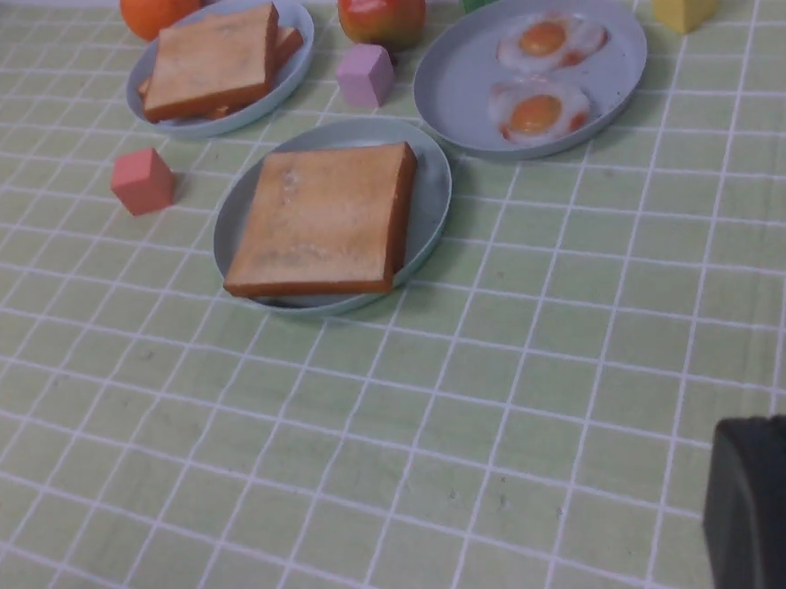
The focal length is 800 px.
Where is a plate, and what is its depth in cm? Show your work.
Pixel: (458, 73)
Edges: (419, 112), (645, 37)
Apparent size = sqrt((645 - 419)^2 + (112 - 37)^2) = 238 px
Actual size ≈ 18.5 cm
Distance from the camera = focal length * actual size / apparent size = 800 * 18.5 / 238 = 62.2 cm
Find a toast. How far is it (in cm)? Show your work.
Pixel: (328, 213)
Edges: (246, 223), (408, 217)
Apparent size = sqrt((408 - 246)^2 + (223 - 217)^2) = 162 px
Actual size ≈ 11.6 cm
Distance from the camera = focal length * actual size / apparent size = 800 * 11.6 / 162 = 57.3 cm
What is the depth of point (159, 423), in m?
0.537
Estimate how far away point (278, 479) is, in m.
0.488
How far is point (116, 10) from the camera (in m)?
0.906
